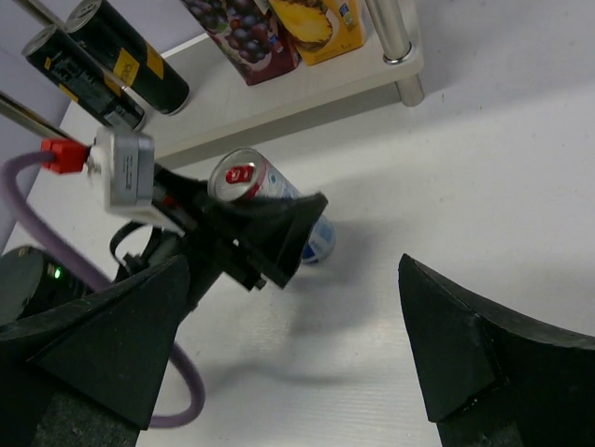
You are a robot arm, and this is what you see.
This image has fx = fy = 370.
Depth-wise, the spot at pixel [247, 57] exceeds the spot at pixel [545, 94] by 6.8 cm.
Depth-wise, the spot at pixel [216, 146] exceeds the spot at pixel [518, 243] by 24.4 cm.
Depth-wise, the spot at pixel [289, 381] exceeds the spot at pixel [15, 346] by 27.2 cm.
The estimated depth of the spot at pixel [189, 429] from the camera is 36.3 cm.
As the crow flies, the spot at pixel [247, 57] to the spot at pixel [289, 381] is 33.4 cm.
